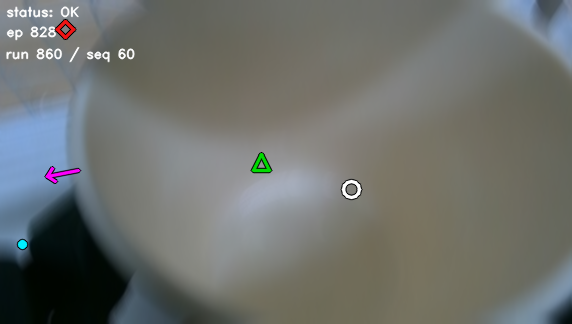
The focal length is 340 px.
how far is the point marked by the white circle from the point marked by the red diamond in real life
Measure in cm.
23.8 centimetres
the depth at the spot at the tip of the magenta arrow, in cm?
15.0 centimetres
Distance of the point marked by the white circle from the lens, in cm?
12.8 centimetres
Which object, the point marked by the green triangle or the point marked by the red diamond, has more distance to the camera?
the point marked by the red diamond
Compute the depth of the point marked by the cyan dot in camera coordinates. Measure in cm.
13.2 centimetres
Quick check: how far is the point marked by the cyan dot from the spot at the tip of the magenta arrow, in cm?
3.2 centimetres
